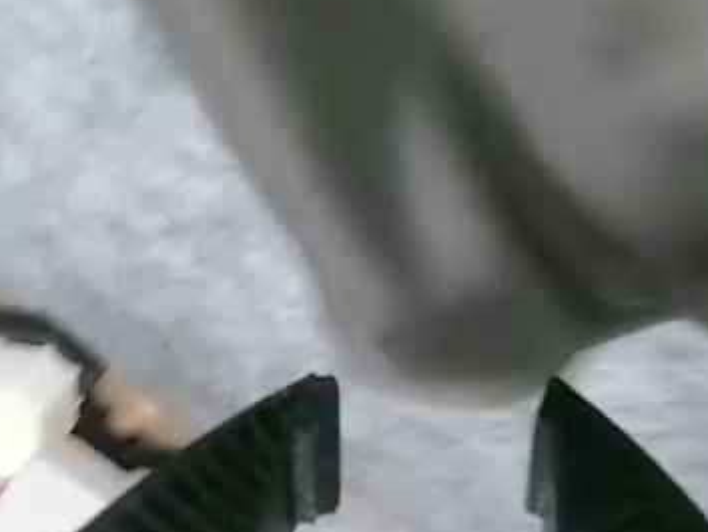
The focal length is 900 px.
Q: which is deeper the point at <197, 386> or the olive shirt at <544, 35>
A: point at <197, 386>
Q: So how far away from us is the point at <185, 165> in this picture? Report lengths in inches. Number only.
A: 6.2
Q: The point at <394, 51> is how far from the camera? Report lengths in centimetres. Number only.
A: 12.4
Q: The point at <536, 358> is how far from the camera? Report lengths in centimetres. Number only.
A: 15.3
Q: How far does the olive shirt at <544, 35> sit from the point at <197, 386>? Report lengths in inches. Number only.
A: 5.0
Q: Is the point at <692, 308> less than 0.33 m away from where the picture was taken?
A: yes
